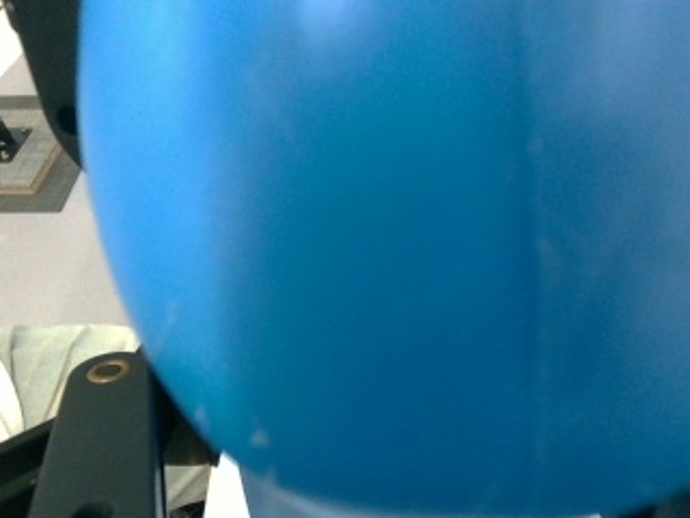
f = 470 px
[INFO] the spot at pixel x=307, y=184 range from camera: 4.5 cm
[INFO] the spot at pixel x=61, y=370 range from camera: 39.8 cm
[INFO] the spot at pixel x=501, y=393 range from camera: 5.5 cm
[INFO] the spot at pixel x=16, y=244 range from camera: 131.4 cm
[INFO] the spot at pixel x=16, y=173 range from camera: 151.7 cm
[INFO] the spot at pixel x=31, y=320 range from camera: 113.9 cm
